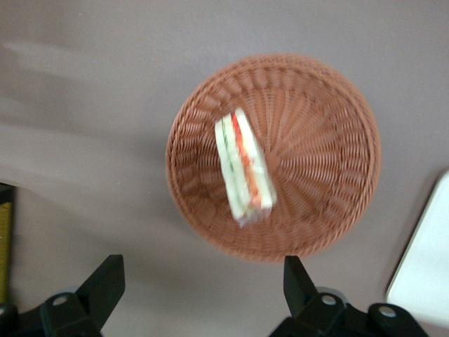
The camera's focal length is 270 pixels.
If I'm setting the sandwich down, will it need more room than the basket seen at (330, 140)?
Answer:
No
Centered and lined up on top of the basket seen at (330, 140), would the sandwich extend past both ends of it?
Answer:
No
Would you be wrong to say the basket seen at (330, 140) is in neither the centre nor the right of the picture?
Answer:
Yes
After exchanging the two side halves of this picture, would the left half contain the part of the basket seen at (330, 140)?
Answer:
Yes
